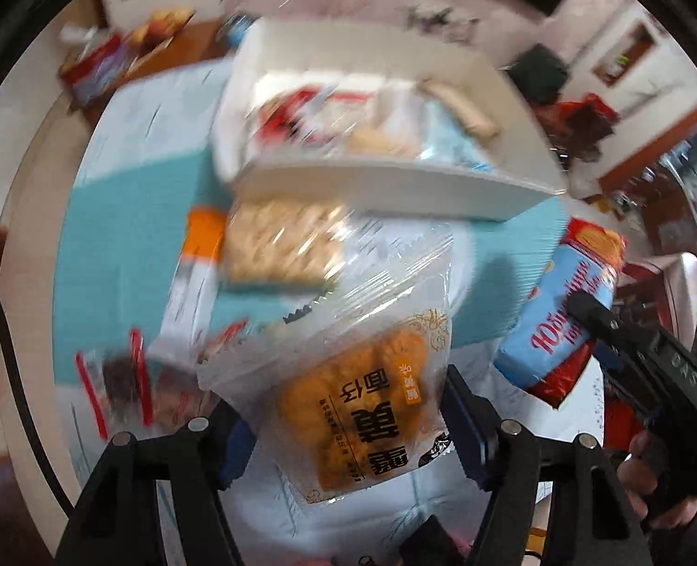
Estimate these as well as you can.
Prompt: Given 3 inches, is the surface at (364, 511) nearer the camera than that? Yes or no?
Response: No

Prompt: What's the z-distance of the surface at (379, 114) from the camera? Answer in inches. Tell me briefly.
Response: The camera is 11.0 inches from the surface at (379, 114).

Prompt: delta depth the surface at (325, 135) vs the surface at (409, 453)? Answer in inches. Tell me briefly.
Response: 4.8 inches farther.

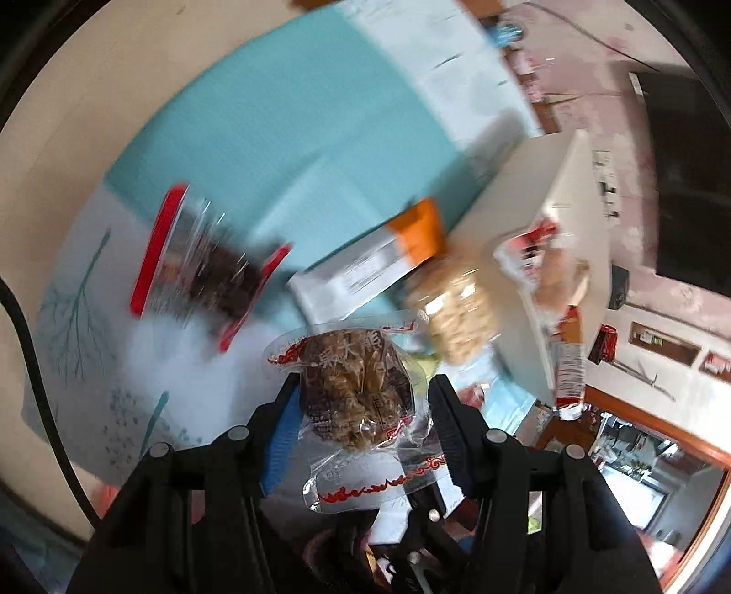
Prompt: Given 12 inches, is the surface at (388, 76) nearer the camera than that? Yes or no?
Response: Yes

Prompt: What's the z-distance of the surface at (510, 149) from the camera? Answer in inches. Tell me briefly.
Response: The camera is 10.3 inches from the surface at (510, 149).

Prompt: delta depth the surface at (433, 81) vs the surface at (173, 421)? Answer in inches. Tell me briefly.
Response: 1.2 inches farther.

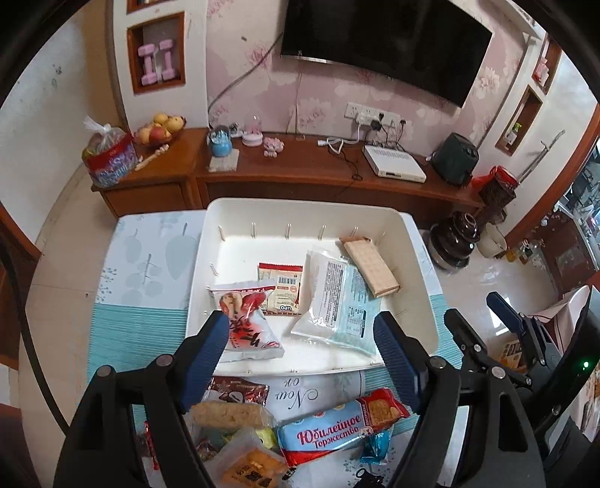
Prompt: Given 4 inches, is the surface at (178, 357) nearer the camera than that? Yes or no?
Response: Yes

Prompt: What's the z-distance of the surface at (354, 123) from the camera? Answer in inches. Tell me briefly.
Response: The camera is 45.1 inches from the surface at (354, 123).

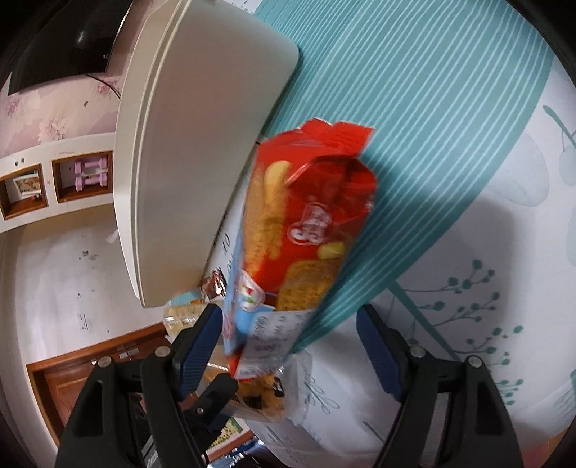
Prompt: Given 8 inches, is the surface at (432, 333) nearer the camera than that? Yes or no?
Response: Yes

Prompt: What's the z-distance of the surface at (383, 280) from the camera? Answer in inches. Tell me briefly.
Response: The camera is 4.3 inches from the surface at (383, 280).

